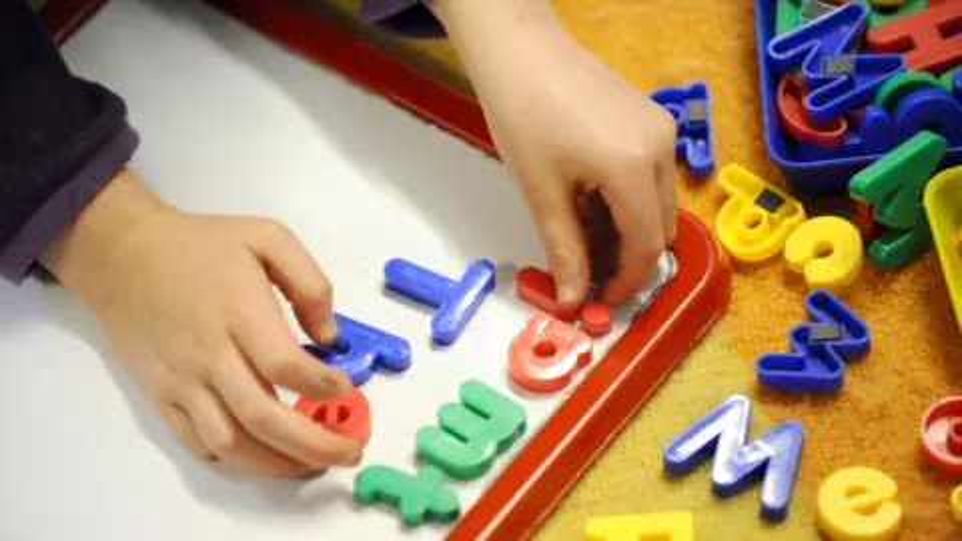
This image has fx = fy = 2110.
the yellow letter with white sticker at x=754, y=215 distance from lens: 66.1 cm
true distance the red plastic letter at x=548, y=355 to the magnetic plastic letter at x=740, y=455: 6.7 cm
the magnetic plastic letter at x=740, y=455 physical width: 3.4 cm
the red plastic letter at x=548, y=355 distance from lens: 62.8 cm
